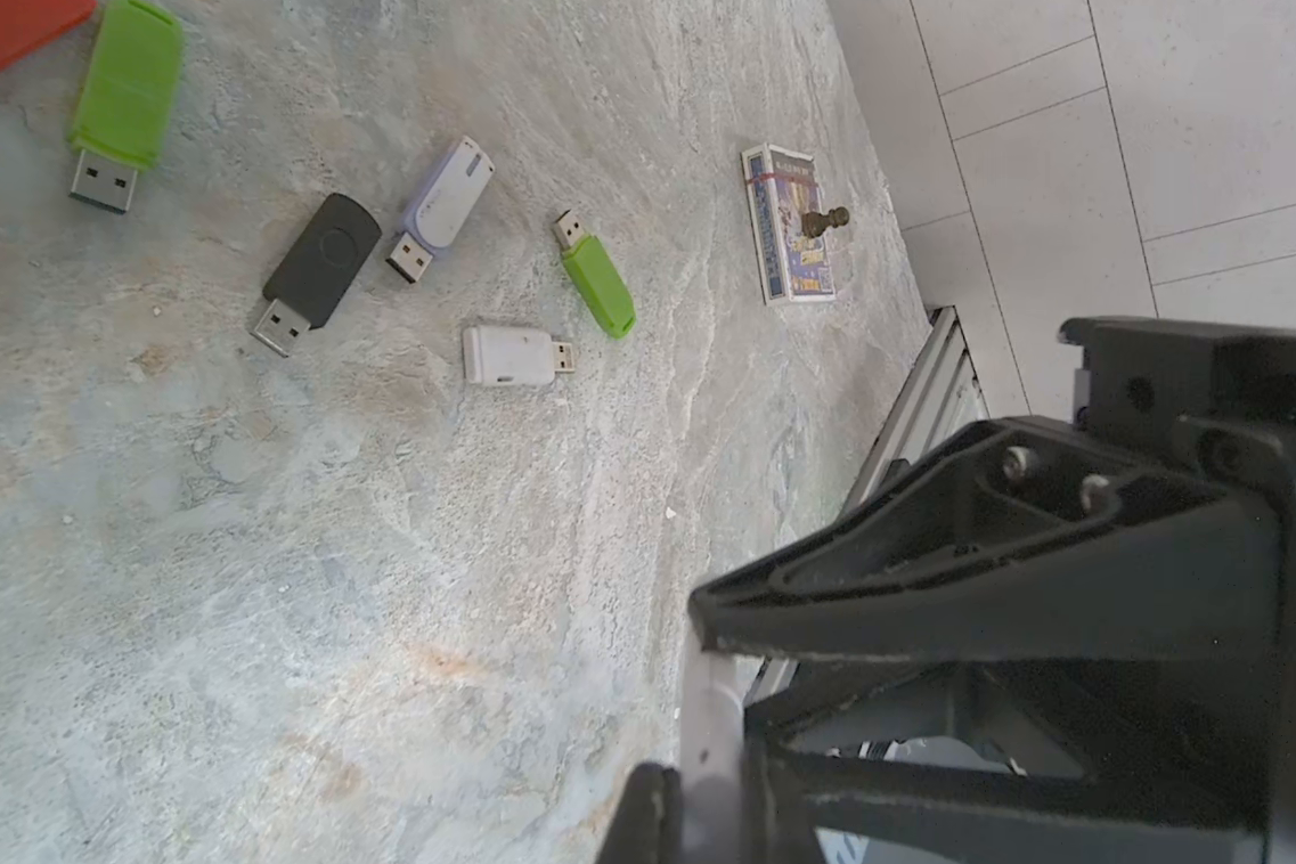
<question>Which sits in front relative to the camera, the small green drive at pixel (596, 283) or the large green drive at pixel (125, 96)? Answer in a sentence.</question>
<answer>Looking at the small green drive at pixel (596, 283) and the large green drive at pixel (125, 96), what sits nearer the lens is the large green drive.</answer>
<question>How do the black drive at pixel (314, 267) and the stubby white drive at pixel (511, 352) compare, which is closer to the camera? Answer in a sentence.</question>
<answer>Looking at the black drive at pixel (314, 267) and the stubby white drive at pixel (511, 352), what sits nearer the lens is the black drive.</answer>
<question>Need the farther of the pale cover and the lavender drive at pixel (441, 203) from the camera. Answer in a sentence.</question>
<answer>In this photo, of the pale cover and the lavender drive at pixel (441, 203), the more distant one is the lavender drive.</answer>
